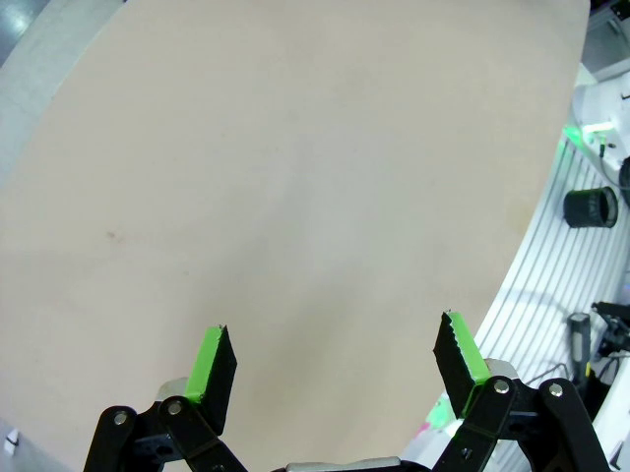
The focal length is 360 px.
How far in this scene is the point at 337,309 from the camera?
0.386 meters

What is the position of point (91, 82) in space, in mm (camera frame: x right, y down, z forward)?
(-265, -189, 334)

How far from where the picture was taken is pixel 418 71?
40.2cm

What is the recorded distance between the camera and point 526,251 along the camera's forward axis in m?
0.588

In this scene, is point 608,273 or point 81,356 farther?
point 608,273

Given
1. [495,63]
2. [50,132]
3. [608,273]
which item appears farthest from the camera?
[608,273]

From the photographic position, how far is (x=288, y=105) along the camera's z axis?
37.6cm

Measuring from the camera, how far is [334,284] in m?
0.385

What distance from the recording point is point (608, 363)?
619mm

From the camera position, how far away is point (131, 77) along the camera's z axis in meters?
0.344

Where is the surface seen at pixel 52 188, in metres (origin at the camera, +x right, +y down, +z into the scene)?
(-0.301, -0.061, 0.330)

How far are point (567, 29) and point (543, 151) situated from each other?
11.86 inches

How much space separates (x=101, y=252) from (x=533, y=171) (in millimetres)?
560

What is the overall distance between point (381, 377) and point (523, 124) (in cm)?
39.5

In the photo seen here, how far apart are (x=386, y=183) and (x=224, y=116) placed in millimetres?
194

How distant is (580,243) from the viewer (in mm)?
622

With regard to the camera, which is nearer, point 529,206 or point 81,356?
point 81,356
